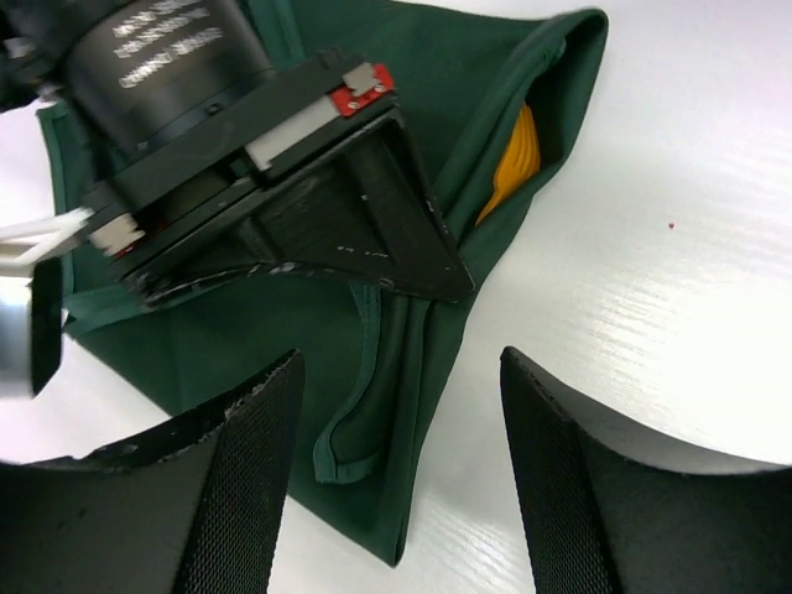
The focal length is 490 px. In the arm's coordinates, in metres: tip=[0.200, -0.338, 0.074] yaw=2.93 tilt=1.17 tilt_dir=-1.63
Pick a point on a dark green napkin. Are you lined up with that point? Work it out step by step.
Dark green napkin: pixel (380, 349)
Where the gripper would land if lowered vertically: (446, 378)
Offset right in the image ≈ -0.026 m
Offset up in the image ≈ 0.012 m
Image right, in the arm's axes = (cos(yaw), sin(yaw)) = (cos(2.93), sin(2.93)) = (-0.978, 0.210)
Image up, in the arm's axes = (-sin(yaw), cos(yaw)) = (-0.210, -0.978)
Move = offset right × image right + offset up × image up = -0.026 × (-0.978, 0.210) + 0.012 × (-0.210, -0.978) = (0.023, -0.017) m
New position = tip + move = (0.200, -0.338) + (0.023, -0.017) = (0.223, -0.355) m
Length of the move = √(0.023² + (-0.017)²) = 0.029 m
Lined up (within 0.02 m)? 0.029 ≥ 0.02, so no
